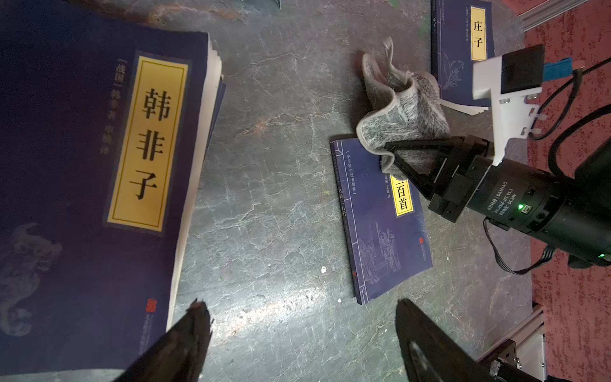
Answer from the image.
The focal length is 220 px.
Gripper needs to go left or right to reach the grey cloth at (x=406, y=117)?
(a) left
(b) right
(b) right
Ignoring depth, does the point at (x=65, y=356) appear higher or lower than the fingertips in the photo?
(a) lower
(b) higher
(a) lower
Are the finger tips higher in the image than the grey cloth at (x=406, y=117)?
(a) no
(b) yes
(a) no
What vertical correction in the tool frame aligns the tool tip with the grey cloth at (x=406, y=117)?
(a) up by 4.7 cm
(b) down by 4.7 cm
(a) up by 4.7 cm
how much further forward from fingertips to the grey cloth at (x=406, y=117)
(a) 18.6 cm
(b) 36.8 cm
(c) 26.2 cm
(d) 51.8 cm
(a) 18.6 cm
